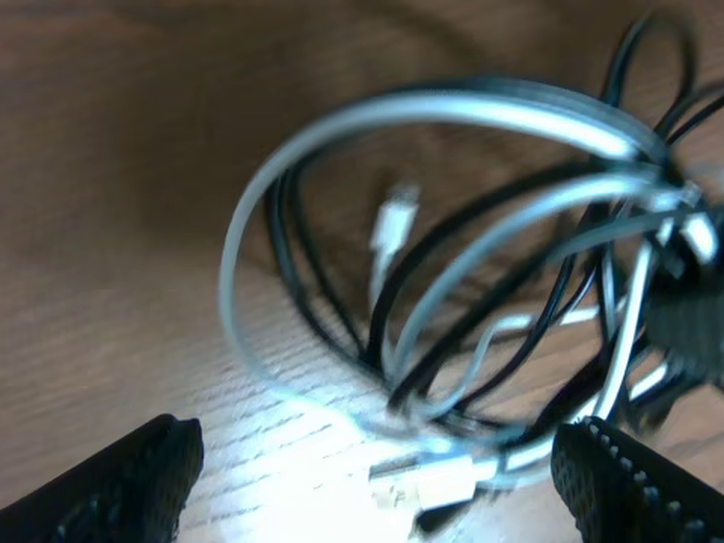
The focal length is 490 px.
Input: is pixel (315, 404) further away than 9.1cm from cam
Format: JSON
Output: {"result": true}
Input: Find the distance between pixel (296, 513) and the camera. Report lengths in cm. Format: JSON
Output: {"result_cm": 18.7}
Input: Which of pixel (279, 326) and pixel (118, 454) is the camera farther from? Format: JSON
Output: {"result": "pixel (279, 326)"}
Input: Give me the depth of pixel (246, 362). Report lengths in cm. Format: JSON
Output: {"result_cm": 18.1}
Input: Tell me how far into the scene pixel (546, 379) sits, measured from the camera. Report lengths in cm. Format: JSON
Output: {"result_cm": 20.2}
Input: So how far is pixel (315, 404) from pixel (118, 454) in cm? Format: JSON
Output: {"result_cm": 11.3}
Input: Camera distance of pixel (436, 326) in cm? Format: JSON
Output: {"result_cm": 19.3}
